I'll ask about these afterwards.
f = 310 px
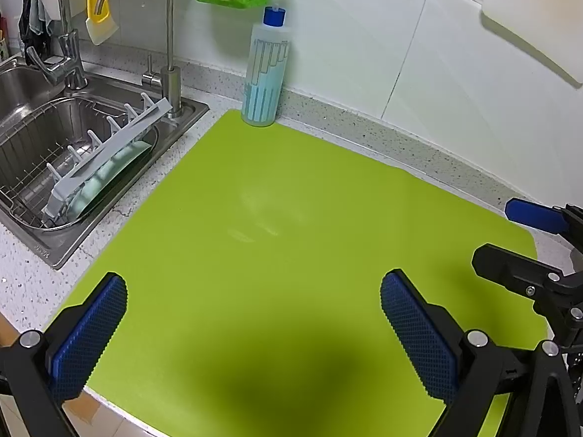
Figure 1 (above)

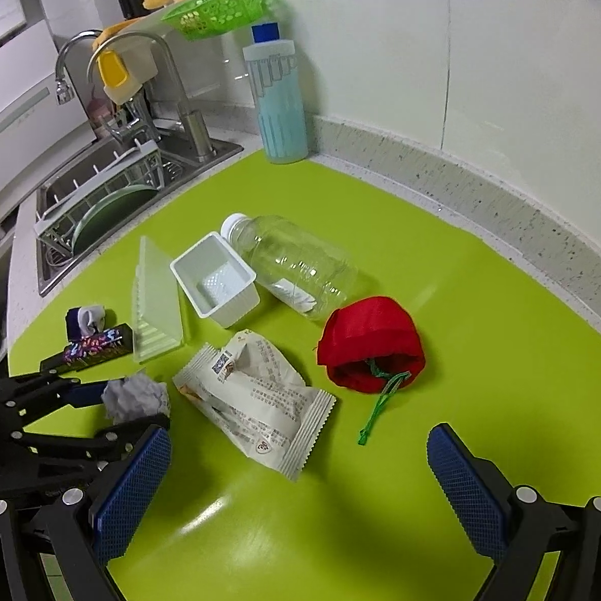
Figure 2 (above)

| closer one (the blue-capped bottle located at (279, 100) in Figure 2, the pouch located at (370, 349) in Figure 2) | The pouch |
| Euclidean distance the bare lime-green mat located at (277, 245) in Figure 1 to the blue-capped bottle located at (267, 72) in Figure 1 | 10.7 in |
